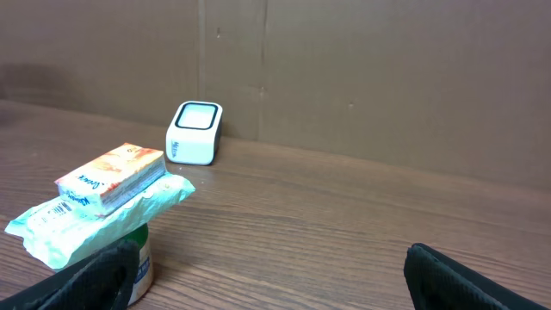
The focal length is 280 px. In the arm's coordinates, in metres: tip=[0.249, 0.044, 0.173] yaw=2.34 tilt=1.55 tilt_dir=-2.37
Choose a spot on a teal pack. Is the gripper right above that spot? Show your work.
Teal pack: at (64, 233)
Going straight down, the gripper lands: below the picture
Offset right in the picture: about -0.149 m
Offset up in the picture: about 0.087 m
Picture right, in the arm's axes = (cos(yaw), sin(yaw)) = (cos(2.34), sin(2.34)) = (-0.696, 0.718)
Picture up, in the arm's axes = (-sin(yaw), cos(yaw)) = (-0.718, -0.696)
Move = offset right * picture right + offset up * picture up = -0.149 * (-0.696, 0.718) + 0.087 * (-0.718, -0.696) = (0.041, -0.168) m
Target = tip + move = (0.249, 0.044) + (0.041, -0.168) = (0.290, -0.124) m
Length of the move = sqrt(0.041^2 + (-0.168)^2) = 0.173 m
Lined up (within 0.02 m)? 0.173 >= 0.02, so no
